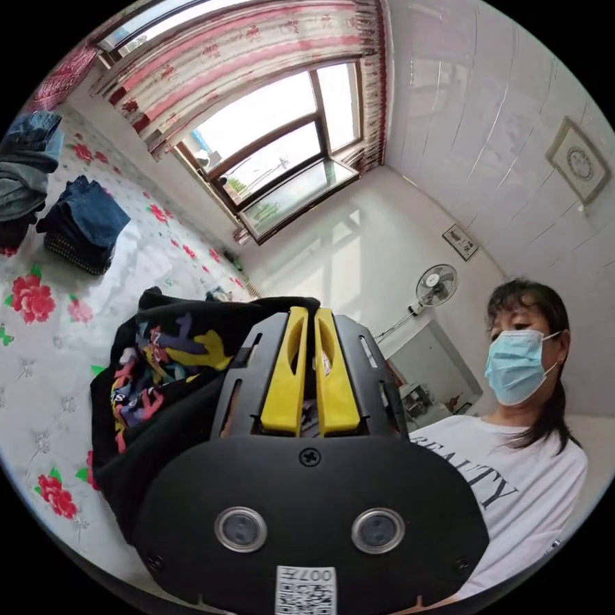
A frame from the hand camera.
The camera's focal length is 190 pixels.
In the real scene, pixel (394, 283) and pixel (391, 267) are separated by 0.23 meters, point to point.
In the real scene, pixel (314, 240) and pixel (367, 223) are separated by 0.87 meters, point to point.
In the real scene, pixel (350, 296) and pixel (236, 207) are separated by 2.13 meters, point to point.
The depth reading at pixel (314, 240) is 2.84 meters.
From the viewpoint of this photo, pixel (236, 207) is 2.60 meters away.
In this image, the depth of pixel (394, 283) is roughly 2.42 meters.
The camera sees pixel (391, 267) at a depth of 2.48 meters.
